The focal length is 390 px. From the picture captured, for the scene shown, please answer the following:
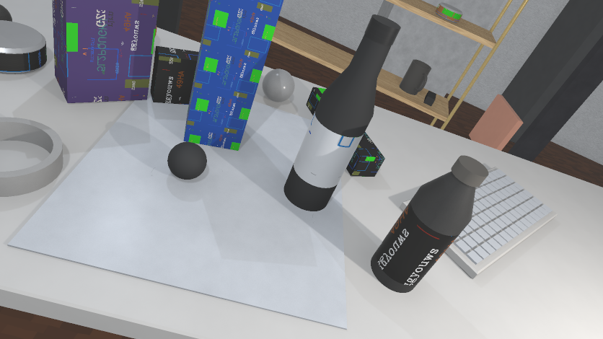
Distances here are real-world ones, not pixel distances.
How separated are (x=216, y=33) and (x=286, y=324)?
0.30 metres

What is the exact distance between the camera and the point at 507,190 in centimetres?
66.8

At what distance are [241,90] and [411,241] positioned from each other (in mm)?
259

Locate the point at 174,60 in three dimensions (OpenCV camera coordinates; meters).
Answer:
(-0.168, -0.144, 0.518)

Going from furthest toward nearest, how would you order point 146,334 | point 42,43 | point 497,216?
point 497,216
point 42,43
point 146,334

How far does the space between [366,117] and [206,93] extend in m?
0.19

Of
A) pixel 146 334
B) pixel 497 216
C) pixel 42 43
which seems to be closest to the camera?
pixel 146 334

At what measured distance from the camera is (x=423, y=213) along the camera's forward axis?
37.6cm

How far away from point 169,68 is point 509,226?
1.774 ft

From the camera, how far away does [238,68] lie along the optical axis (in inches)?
17.75

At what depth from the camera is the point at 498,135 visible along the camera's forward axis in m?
2.57

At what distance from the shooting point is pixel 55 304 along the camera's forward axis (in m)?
0.31

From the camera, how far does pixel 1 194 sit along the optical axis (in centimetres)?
35.9

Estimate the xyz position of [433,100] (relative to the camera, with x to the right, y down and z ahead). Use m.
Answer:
(0.484, -0.252, 1.428)

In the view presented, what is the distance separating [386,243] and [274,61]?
8.245 feet

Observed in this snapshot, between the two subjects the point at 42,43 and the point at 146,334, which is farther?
the point at 42,43

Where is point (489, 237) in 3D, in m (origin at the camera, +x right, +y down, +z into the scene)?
(0.263, 0.095, 0.547)

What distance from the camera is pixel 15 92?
1.552ft

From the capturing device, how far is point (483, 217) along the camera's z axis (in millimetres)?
577

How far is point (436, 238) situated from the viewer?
0.38m

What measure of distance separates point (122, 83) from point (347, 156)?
12.11 inches
